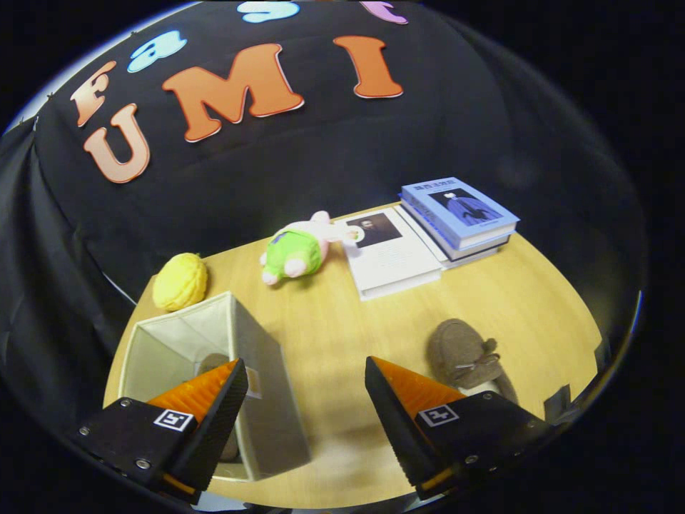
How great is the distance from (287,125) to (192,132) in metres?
0.29

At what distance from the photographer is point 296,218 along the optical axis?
76.4 centimetres

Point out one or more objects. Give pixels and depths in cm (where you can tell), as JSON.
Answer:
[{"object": "yellow plush ball", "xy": [180, 281], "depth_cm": 46.5}, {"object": "open book", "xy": [391, 251], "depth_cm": 47.6}, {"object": "open beige storage box", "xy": [177, 343], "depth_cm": 28.9}, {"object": "small bow", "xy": [486, 360], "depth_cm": 21.1}, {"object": "wooden table", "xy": [341, 335], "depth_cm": 37.4}, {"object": "brown shoe", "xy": [211, 363]}]

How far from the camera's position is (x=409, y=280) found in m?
0.42

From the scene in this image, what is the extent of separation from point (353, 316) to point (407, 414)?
1.083 feet

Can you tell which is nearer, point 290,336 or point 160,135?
point 290,336

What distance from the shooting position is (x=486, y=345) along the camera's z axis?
23.0cm

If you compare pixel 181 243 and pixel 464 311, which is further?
pixel 181 243

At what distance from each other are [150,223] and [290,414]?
867 mm

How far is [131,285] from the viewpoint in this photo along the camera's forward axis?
2.665 ft

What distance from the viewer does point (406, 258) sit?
44.9 centimetres

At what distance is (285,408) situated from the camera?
0.783ft

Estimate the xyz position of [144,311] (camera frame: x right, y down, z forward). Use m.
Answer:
(-0.626, 0.199, 0.532)

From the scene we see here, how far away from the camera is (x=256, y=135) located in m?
0.56

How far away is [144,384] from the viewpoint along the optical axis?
0.19 meters

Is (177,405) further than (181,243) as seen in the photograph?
No

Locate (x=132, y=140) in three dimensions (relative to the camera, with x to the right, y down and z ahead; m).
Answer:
(-0.661, -0.467, 0.435)

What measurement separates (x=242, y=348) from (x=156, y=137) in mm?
764
